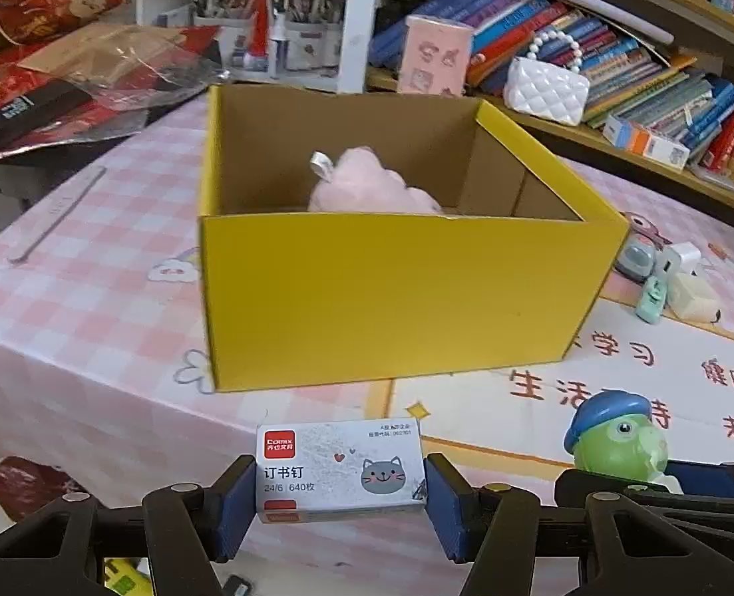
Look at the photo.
1. In this picture, how far from the camera is the counter at <76, 313>, in centimeters?
roughly 30.7 centimetres
2. distance from camera to the pink plush at <368, 189>, in centimeters?
roughly 34.4 centimetres
3. What's the z-distance of the staple box at <340, 472> from the camera, in centimeters?
roughly 14.2 centimetres
4. When you look at this photo, can you tell me which of the two, the spot at <100, 229> or the spot at <677, 457>, is positioned farther away from the camera that took it?
the spot at <100, 229>
5. Seen from the camera, which is farther off, the spot at <485, 453> or the spot at <615, 64>?
the spot at <615, 64>
6. Measure the straight-line distance from the counter at <76, 313> to the pink plush at <368, 189>. Report lengths in centimeters.
roughly 22.5 centimetres
